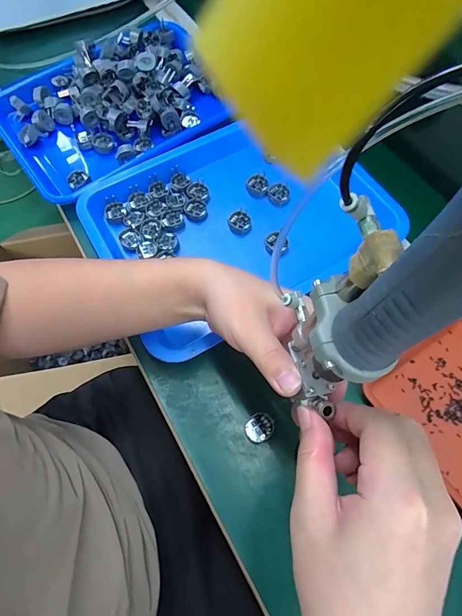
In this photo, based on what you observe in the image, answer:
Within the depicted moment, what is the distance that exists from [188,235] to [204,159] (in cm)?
12.0

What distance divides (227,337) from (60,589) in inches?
8.70

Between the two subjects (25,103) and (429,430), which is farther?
(25,103)

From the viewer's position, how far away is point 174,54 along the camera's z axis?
59.0 centimetres

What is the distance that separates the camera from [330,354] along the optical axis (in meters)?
0.182

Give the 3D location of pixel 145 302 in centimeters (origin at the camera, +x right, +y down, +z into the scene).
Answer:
(-7.4, -0.5, 33.4)

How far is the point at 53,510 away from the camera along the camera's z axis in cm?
29.3

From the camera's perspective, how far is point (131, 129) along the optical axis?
0.542 m

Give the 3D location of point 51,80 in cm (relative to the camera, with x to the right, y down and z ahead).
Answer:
(-27.0, -34.3, 58.3)

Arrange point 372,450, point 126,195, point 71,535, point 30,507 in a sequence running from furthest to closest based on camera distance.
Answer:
point 126,195 > point 71,535 > point 30,507 > point 372,450

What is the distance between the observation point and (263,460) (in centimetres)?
36.7

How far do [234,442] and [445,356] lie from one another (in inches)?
9.31

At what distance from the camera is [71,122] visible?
1.818ft

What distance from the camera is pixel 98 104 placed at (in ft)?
1.757

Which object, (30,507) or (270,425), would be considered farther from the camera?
(270,425)

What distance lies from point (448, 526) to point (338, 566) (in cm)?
5.3

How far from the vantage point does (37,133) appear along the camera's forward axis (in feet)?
1.840

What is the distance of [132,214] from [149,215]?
2.1 cm

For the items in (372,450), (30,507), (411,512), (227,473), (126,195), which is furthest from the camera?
(126,195)

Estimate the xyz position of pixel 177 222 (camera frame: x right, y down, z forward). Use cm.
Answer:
(-6.7, -10.5, 47.9)

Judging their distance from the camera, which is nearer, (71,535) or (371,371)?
(371,371)

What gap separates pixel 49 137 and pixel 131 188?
188 mm

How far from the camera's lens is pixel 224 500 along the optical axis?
14.03 inches
